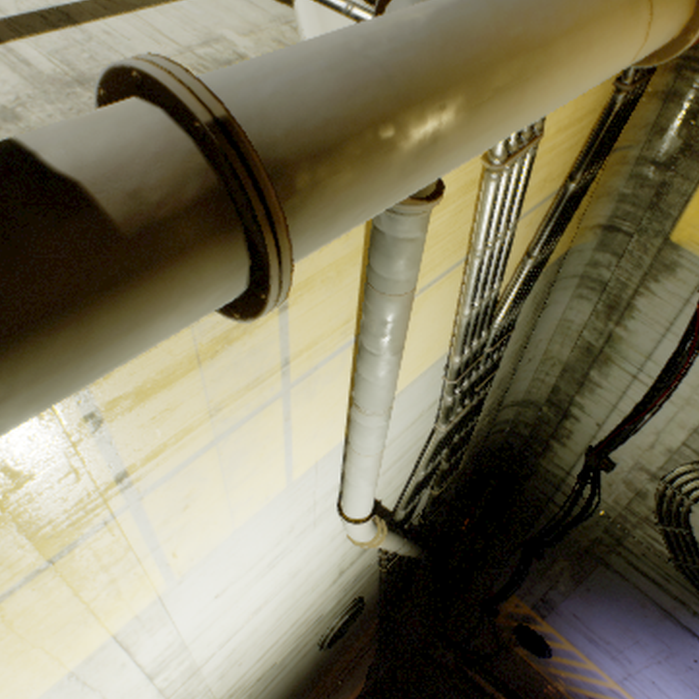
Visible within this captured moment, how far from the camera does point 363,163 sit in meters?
1.59

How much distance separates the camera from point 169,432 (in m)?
2.71

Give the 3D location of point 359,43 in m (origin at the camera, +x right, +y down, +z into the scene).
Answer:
(0.03, -0.80, 1.66)

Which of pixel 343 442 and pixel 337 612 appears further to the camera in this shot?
pixel 337 612

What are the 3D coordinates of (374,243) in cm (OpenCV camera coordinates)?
(13, -47, 277)

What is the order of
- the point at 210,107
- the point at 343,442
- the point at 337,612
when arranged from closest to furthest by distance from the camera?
the point at 210,107 < the point at 343,442 < the point at 337,612

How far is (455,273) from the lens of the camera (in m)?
4.02

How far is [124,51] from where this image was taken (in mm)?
2694

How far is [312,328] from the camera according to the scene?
3069mm

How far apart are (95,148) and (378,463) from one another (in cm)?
325

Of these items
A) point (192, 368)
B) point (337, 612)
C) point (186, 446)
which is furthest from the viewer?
point (337, 612)

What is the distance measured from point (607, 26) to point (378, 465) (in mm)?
2960

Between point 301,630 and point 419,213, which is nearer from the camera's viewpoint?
point 419,213

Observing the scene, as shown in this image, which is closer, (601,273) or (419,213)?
(419,213)

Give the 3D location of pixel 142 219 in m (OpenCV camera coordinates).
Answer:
(-0.39, -0.25, 1.28)

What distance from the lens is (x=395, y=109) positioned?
1.64m

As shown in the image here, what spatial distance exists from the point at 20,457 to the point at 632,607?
29.9 ft

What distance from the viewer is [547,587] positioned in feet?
33.4

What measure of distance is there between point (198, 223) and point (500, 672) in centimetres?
1502

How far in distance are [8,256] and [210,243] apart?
14.3 inches

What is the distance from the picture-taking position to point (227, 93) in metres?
1.45

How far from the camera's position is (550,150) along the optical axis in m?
3.96

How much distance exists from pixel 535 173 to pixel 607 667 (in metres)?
9.68
